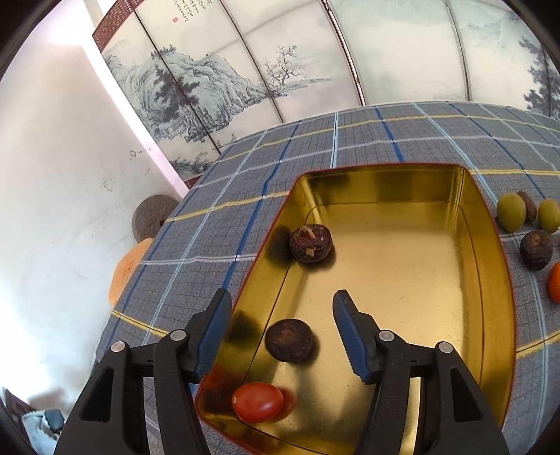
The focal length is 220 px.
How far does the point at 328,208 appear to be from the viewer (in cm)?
23.8

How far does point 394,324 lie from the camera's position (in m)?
0.13

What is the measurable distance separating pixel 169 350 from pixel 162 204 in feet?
5.39

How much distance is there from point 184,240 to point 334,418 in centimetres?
32.1

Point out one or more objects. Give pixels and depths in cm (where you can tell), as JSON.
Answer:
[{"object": "gold-lined red tin", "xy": [487, 280]}, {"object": "red fruit", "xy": [258, 401], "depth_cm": 10.5}]

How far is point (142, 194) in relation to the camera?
4.503 ft

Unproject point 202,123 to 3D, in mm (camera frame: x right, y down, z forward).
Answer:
(-501, -725, 1167)

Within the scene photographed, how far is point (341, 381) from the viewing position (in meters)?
0.12

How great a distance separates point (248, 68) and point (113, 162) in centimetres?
112.1

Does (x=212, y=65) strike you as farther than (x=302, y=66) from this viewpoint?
Yes

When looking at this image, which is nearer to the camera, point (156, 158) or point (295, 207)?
point (295, 207)

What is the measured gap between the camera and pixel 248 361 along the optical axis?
5.78 inches

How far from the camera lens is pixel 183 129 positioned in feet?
4.01

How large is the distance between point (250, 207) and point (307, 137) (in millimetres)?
225

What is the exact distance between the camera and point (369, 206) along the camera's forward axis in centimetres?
21.7

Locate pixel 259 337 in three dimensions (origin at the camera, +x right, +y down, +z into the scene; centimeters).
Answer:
(-1.7, 8.2, 16.2)

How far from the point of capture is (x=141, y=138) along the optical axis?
1.29m

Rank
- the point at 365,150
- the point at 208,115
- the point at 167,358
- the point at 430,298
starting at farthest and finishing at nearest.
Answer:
the point at 208,115
the point at 365,150
the point at 430,298
the point at 167,358
